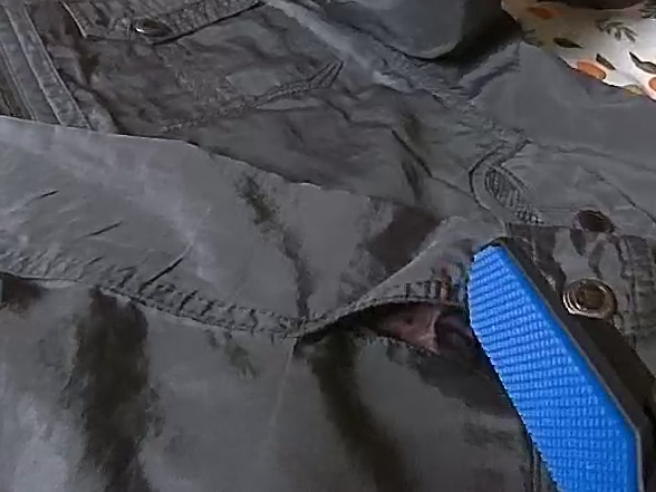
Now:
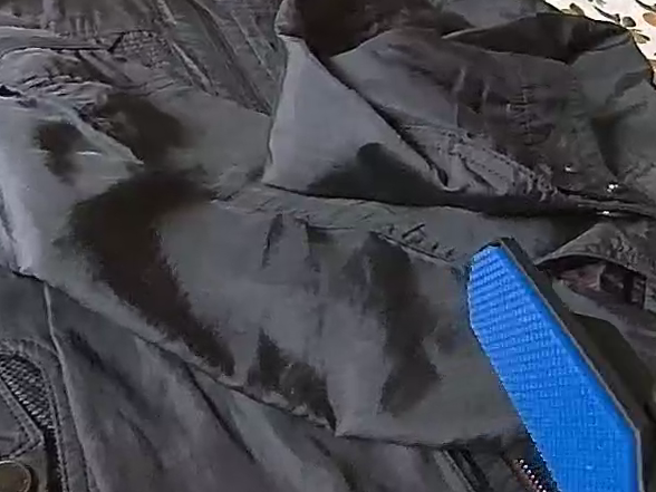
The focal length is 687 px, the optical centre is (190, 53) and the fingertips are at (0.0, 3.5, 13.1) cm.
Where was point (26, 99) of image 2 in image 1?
out of view
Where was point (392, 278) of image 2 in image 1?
[108, 357]
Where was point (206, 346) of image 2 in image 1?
out of view
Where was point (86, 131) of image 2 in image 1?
out of view
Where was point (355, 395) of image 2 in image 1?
out of view
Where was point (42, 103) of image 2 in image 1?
out of view
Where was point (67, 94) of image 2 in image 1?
out of view
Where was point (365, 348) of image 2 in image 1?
[54, 465]
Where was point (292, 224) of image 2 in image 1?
out of view
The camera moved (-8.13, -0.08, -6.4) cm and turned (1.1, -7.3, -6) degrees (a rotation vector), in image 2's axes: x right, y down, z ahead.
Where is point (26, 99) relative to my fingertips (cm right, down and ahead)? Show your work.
In image 1: out of view, so can't triangulate
Estimated depth ≈ 30.6 cm
Right of the camera ≈ -7.5 cm
Down from the camera ≈ 2.1 cm
From the fingertips = (right, down, depth) - fingertips = (-7.5, 2.1, 30.6) - (0.0, 3.5, 13.1) = (-7.5, -1.4, 17.5) cm
Would closing now pinch that exact spot? no
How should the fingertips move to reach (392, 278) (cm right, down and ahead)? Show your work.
In image 1: (108, 357)
Lens distortion: too large to triangulate
Estimated depth ≈ 23.2 cm
Right of the camera ≈ 7.3 cm
Down from the camera ≈ 8.2 cm
From the fingertips = (right, down, depth) - fingertips = (7.3, 8.2, 23.2) - (0.0, 3.5, 13.1) = (7.3, 4.7, 10.1) cm
Would closing now pinch that exact spot? no
